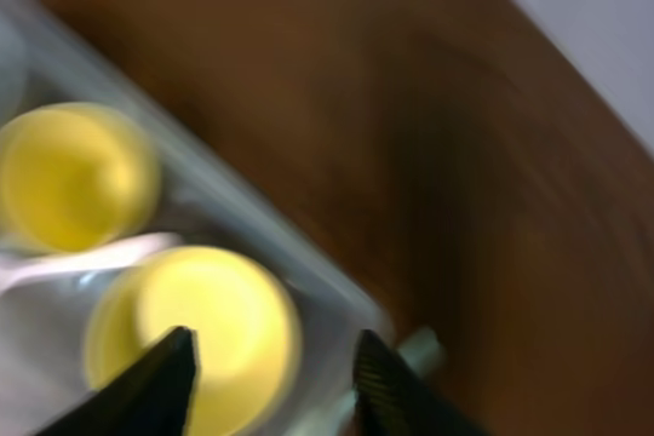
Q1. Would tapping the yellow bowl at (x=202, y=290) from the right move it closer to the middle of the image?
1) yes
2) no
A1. 2

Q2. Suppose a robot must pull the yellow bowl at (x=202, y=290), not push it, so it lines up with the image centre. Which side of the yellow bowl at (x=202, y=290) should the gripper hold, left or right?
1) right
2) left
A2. 1

